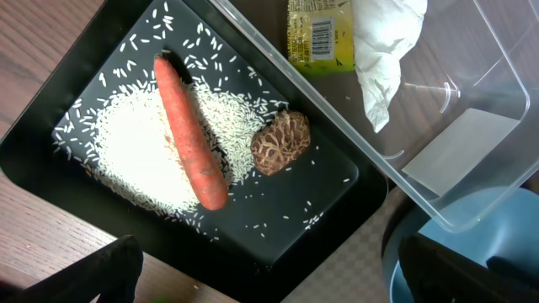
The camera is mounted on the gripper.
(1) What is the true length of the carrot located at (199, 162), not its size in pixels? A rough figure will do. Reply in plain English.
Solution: Around 5 inches, longest side.
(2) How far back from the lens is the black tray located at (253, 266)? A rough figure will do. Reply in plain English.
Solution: That's 12 inches.
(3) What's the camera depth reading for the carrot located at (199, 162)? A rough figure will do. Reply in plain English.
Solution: It's about 9 inches away.
